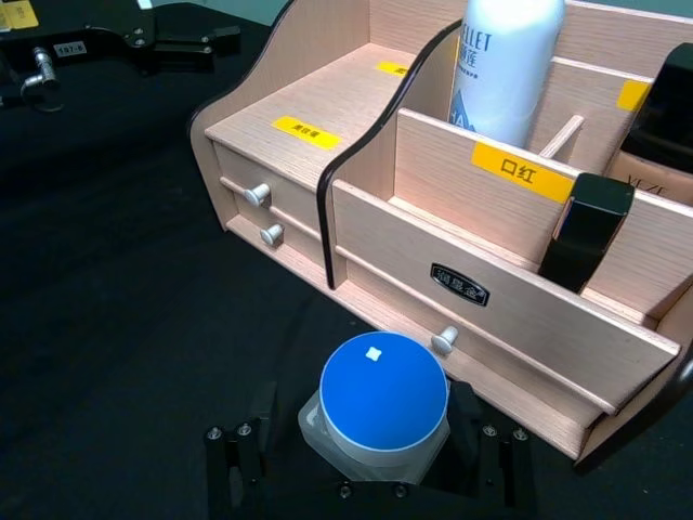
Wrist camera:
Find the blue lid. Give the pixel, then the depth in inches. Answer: (383, 390), 7.0 in
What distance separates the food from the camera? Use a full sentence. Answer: I can't find the food in this picture.
